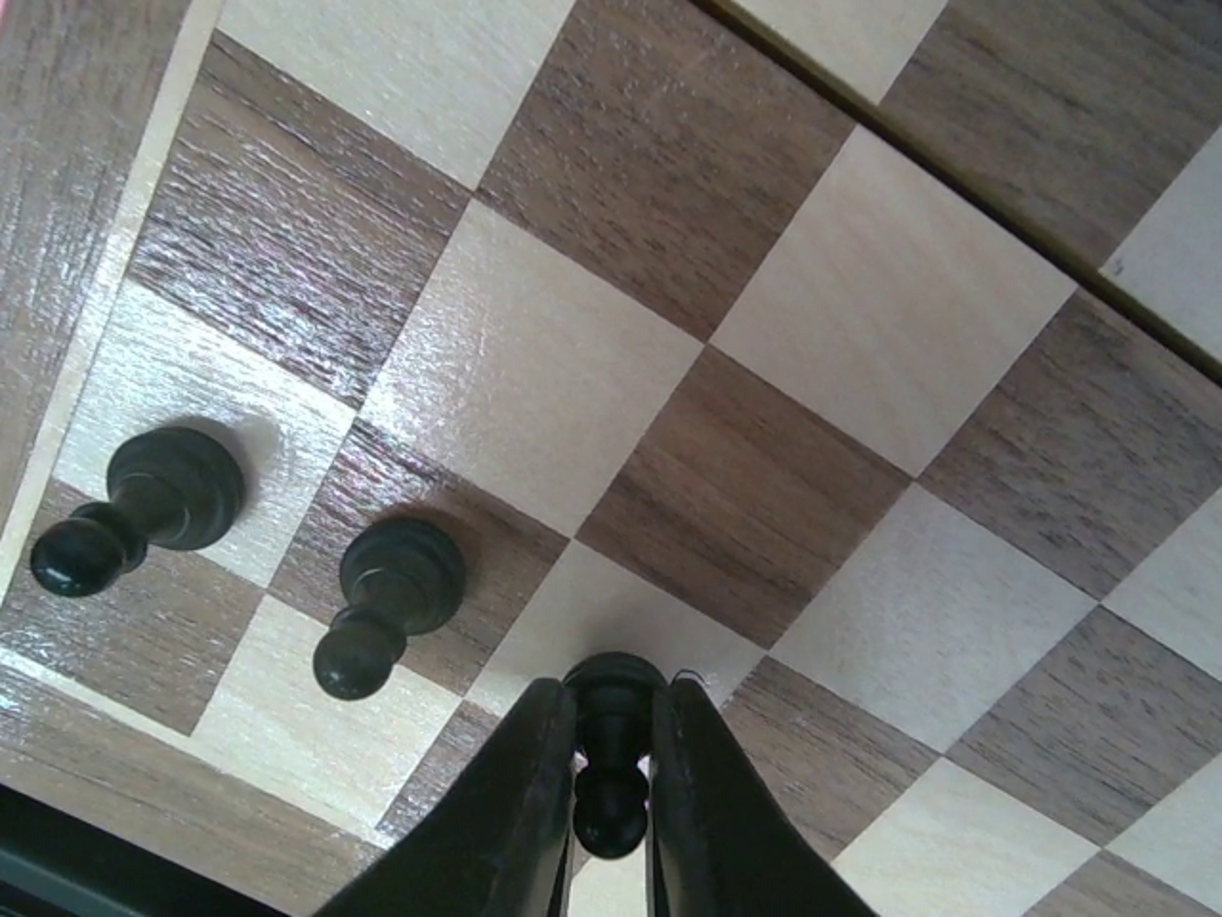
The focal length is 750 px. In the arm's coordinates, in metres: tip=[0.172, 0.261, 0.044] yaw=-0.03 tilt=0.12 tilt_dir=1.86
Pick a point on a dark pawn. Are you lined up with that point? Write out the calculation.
Dark pawn: pixel (613, 686)
Going straight down, the gripper lands at: (620, 722)
Offset right in the image: about -0.001 m
Offset up in the image: about 0.005 m
Image right, in the arm's axes = (cos(yaw), sin(yaw)) = (cos(-0.03), sin(-0.03)) = (1.000, -0.030)
Image up, in the arm's axes = (-sin(yaw), cos(yaw)) = (0.030, 1.000)
Move = offset right * image right + offset up * image up = -0.001 * (1.000, -0.030) + 0.005 * (0.030, 1.000) = (-0.001, 0.005) m
Goal = tip + move = (0.172, 0.261) + (-0.001, 0.005) = (0.171, 0.266) m
Distance to move = sqrt((-0.001)^2 + 0.005^2) = 0.005 m
Lined up (within 0.02 m)? 0.005 < 0.02, so yes
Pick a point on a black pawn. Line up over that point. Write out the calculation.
Black pawn: pixel (176, 488)
Going straight down, the gripper lands at: (620, 722)
Offset right in the image: about -0.052 m
Offset up in the image: about 0.030 m
Image right, in the arm's axes = (cos(yaw), sin(yaw)) = (cos(-0.03), sin(-0.03)) = (1.000, -0.030)
Image up, in the arm's axes = (-sin(yaw), cos(yaw)) = (0.030, 1.000)
Move = offset right * image right + offset up * image up = -0.052 * (1.000, -0.030) + 0.030 * (0.030, 1.000) = (-0.051, 0.032) m
Goal = tip + move = (0.172, 0.261) + (-0.051, 0.032) = (0.121, 0.293) m
Distance to move = sqrt((-0.051)^2 + 0.032^2) = 0.060 m
Lined up to begin with (within 0.02 m)? 0.060 >= 0.02, so no
